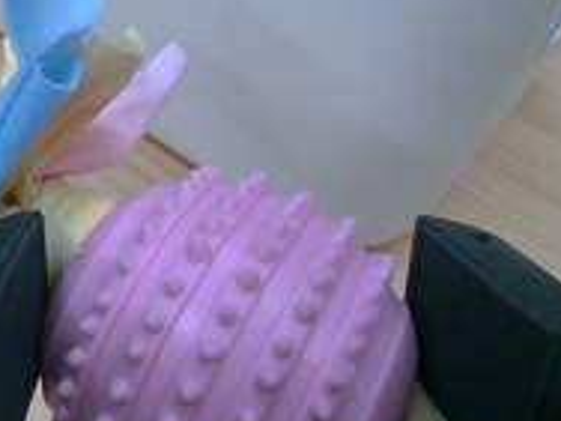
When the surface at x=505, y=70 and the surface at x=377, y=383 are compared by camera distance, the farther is the surface at x=505, y=70.
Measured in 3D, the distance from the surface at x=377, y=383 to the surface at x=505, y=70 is 11.2 cm.
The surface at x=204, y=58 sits 20.8 cm from the camera.
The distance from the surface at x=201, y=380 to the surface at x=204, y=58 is 14.6 cm.
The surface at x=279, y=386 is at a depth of 8.1 cm.
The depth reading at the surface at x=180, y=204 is 9.3 cm.
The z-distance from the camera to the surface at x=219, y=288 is 8.5 cm.
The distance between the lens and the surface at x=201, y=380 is 8.0 cm.
